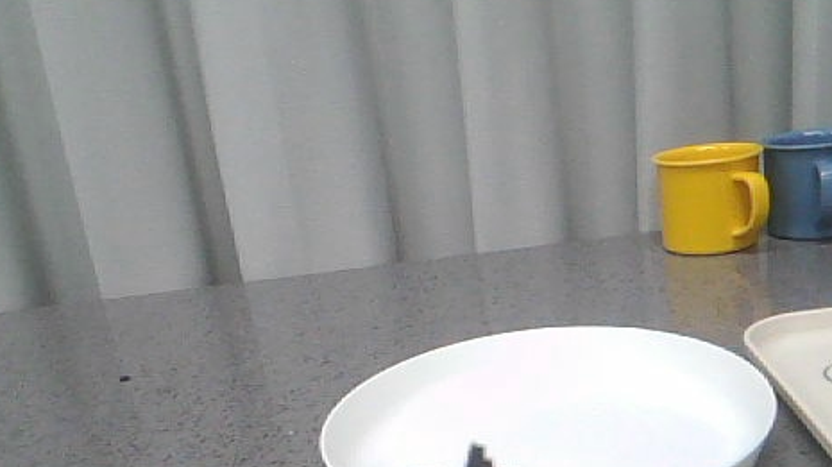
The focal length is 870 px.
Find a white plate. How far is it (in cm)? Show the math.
Pixel: (628, 428)
Edges: (321, 439), (763, 439)
Span in the image = 763 - 321 = 442 px
True span ≈ 17.3 cm
Distance = focal length · true span / span in the image = 870 · 17.3 / 442 = 34.1 cm
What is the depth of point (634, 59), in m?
0.677
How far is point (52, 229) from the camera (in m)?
0.724
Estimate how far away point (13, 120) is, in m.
0.693
